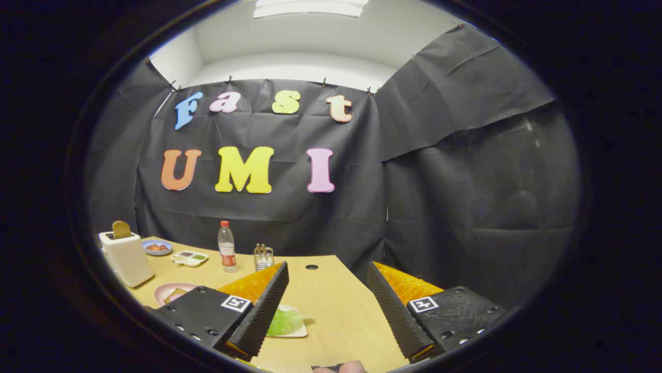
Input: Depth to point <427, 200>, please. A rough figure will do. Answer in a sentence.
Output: The photo places point <427, 200> at a depth of 73 cm.
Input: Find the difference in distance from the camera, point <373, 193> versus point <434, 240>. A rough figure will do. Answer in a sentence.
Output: The distance from the camera to point <373, 193> minus the distance to point <434, 240> comes out to 41 cm.
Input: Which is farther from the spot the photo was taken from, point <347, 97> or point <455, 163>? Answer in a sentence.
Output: Seen from the camera, of point <347, 97> and point <455, 163> the further one is point <347, 97>.
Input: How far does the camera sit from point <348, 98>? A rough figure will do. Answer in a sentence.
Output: The depth at point <348, 98> is 117 cm.
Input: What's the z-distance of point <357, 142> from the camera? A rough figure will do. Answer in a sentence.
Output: Measured from the camera, point <357, 142> is 112 cm away.
